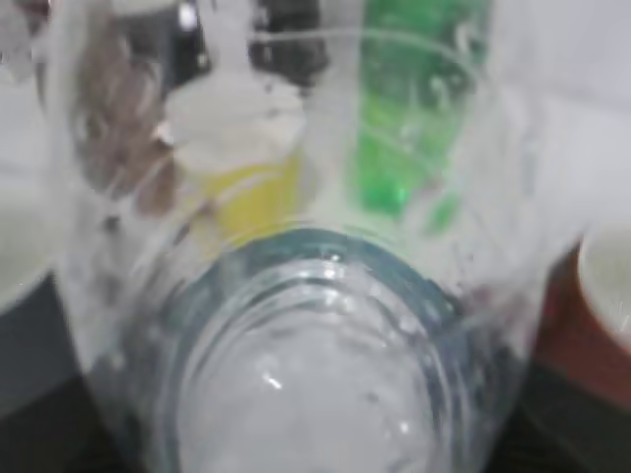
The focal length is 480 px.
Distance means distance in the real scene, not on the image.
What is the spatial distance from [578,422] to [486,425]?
0.013 metres

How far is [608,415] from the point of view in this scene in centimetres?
6.5

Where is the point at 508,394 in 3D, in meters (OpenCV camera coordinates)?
(0.029, 0.027, 0.075)

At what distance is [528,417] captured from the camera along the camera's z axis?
65mm

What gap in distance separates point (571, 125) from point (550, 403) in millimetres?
311

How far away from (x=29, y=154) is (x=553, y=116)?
349mm

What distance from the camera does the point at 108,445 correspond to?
63 millimetres

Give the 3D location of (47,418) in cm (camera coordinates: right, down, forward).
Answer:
(-3.8, 2.8, 6.8)

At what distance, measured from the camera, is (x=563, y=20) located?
0.376 meters

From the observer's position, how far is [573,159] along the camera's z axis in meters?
0.311

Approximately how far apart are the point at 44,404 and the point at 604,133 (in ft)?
1.168

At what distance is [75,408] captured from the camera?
71 millimetres

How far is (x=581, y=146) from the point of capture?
31.8 centimetres

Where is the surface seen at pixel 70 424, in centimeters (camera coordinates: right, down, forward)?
(-3.4, 2.8, 6.6)

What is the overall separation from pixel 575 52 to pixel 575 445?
14.83 inches

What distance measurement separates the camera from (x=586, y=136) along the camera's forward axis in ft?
1.066

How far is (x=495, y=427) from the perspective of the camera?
2.67 inches

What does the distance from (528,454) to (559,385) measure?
22mm
